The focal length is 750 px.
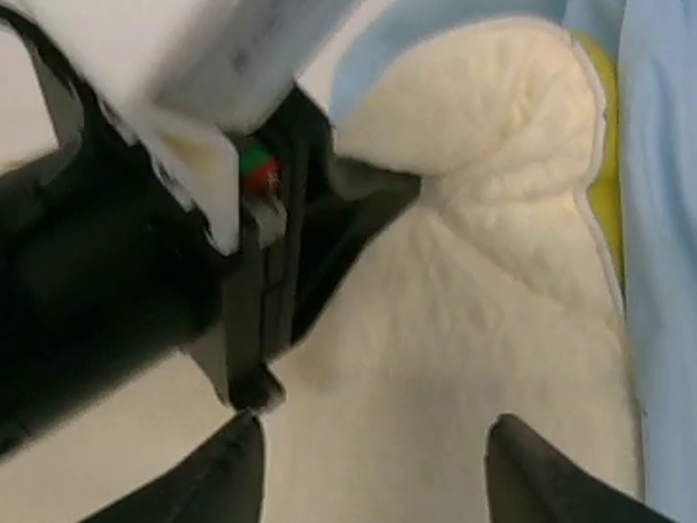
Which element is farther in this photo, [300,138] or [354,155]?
[354,155]

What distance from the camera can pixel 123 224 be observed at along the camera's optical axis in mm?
164

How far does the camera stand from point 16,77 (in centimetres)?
47.0

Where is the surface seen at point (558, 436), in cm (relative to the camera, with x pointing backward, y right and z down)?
(-25.7, 7.4, 6.2)

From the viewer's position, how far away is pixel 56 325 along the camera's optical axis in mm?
158

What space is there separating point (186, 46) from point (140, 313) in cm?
7.9

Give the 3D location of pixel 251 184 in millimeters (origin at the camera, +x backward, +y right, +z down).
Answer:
(-147, -19, -15)

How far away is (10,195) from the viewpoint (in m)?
0.164

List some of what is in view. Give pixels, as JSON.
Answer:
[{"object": "pillow", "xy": [432, 367]}]

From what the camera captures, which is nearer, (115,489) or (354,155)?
(354,155)

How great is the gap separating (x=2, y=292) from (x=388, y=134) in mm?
139

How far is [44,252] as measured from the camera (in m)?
0.158

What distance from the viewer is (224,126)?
12.7cm

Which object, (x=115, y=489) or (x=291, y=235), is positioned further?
(x=115, y=489)

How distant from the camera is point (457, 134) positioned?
0.832ft

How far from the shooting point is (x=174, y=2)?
0.331ft

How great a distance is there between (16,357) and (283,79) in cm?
8.0
